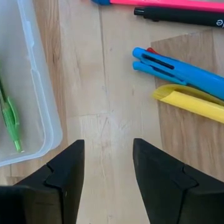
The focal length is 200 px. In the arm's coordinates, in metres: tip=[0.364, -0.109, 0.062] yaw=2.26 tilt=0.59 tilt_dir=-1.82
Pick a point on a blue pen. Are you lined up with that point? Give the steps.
Blue pen: at (205, 85)
Spot straight below the gripper: (133, 144)
Offset right in the picture ~ 0.055 m
Offset up in the picture ~ 0.044 m
Picture right, in the arm's axes = (cos(yaw), sin(yaw)) = (cos(2.26), sin(2.26)) = (-0.636, 0.772)
Picture up, in the arm's axes = (-sin(yaw), cos(yaw)) = (-0.772, -0.636)
Move = offset right * picture right + offset up * picture up = 0.055 * (-0.636, 0.772) + 0.044 * (-0.772, -0.636) = (-0.069, 0.014) m
New position = tip + move = (0.364, -0.109) + (-0.069, 0.014) = (0.295, -0.095) m
Distance to move = sqrt((-0.069)**2 + 0.014**2) = 0.070 m
Lined up (within 0.02 m)? 0.070 >= 0.02, so no
